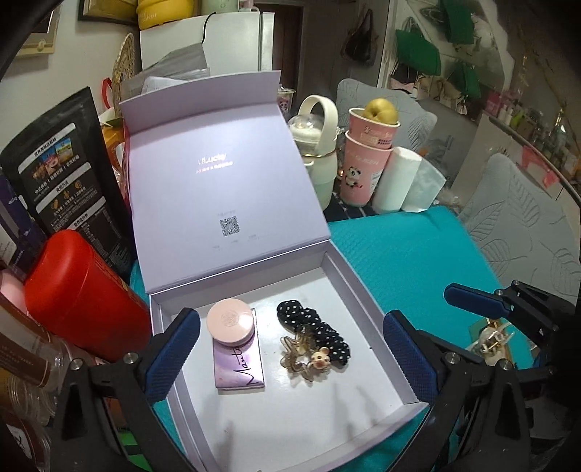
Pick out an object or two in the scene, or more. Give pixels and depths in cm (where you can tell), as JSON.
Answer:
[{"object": "round pink compact", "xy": [230, 321], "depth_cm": 20.8}, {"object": "red canister", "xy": [78, 294]}, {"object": "purple card", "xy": [239, 367], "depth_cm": 19.7}, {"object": "open lilac box", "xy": [367, 309], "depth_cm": 22.5}, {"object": "black polka-dot scrunchie", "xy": [316, 332], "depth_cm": 22.0}]

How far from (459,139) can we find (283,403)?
227.8 cm

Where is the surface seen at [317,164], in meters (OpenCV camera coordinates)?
(0.039, -0.115, 0.298)

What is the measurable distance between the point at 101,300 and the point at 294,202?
23.3 centimetres

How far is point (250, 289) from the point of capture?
0.884ft

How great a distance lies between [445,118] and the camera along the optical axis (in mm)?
1476

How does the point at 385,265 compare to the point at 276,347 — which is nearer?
the point at 276,347

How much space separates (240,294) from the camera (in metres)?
0.267

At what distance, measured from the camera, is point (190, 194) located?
0.752 ft

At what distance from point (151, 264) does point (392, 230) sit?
360mm

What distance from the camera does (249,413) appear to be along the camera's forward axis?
17.8 centimetres

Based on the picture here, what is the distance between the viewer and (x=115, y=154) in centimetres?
29.4

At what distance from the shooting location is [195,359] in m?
0.210

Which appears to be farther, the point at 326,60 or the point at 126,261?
the point at 326,60

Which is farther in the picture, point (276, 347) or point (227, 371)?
point (276, 347)

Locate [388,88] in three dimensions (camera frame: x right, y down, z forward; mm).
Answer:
(803, -1278, 1341)

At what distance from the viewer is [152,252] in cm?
20.7

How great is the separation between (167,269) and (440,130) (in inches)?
93.29
